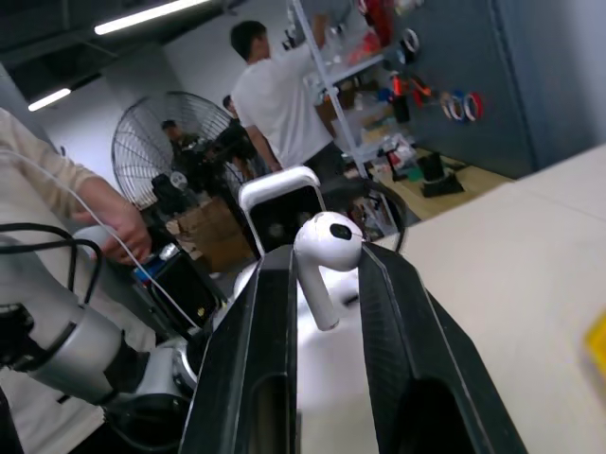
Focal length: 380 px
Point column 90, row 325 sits 29.9 cm from the camera.
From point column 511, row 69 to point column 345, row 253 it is 103.2 cm.
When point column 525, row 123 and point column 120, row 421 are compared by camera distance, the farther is point column 525, row 123.
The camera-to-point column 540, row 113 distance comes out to 93.4 cm.
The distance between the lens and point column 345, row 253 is 9.6 cm.
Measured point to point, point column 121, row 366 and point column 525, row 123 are 103.5 cm apart.
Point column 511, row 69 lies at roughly 90.5 cm from the camera.
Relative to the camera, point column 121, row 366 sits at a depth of 31.6 cm.
